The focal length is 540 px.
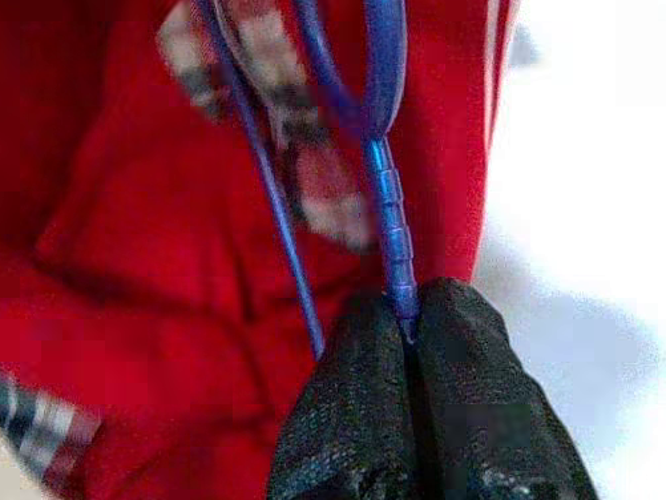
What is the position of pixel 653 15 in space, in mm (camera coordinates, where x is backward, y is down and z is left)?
(-407, -182, -248)

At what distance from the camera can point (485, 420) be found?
61 millimetres

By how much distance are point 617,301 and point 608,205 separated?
64mm

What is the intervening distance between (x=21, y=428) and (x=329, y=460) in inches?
8.12

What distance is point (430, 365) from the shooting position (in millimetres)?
74

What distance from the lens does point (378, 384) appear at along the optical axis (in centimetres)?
6.7

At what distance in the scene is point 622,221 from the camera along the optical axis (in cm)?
29.4

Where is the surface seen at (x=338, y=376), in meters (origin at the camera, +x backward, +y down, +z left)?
(-0.068, 0.016, -0.001)

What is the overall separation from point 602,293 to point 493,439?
240 mm

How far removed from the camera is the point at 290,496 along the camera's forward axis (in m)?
0.059

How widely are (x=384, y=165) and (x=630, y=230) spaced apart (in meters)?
0.254

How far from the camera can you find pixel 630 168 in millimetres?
316

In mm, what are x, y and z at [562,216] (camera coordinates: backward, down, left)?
(-297, -19, -128)

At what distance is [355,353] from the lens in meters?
0.072

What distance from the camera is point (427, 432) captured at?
6.9 centimetres

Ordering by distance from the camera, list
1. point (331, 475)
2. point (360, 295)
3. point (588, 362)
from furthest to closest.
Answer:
1. point (588, 362)
2. point (360, 295)
3. point (331, 475)

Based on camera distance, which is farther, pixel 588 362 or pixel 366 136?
pixel 588 362

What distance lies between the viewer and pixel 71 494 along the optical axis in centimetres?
21.2

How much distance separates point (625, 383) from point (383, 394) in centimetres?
22.0

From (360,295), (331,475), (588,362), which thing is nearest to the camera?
(331,475)

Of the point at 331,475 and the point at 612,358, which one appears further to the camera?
the point at 612,358

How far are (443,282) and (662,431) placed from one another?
0.201 metres
